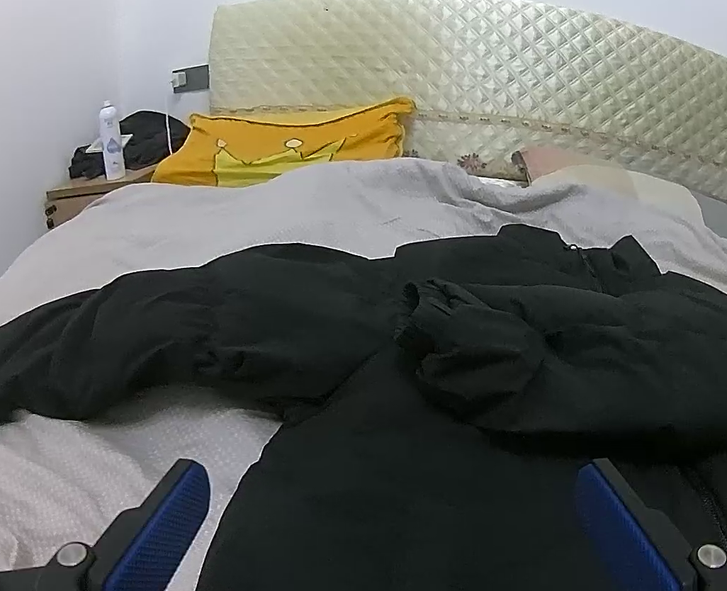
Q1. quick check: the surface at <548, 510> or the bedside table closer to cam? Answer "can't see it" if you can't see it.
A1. the surface at <548, 510>

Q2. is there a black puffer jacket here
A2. yep

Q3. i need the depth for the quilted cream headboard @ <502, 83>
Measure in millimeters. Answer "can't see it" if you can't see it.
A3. around 1011 mm

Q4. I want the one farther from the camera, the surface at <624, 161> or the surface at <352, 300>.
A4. the surface at <624, 161>

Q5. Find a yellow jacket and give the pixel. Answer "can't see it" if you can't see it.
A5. can't see it

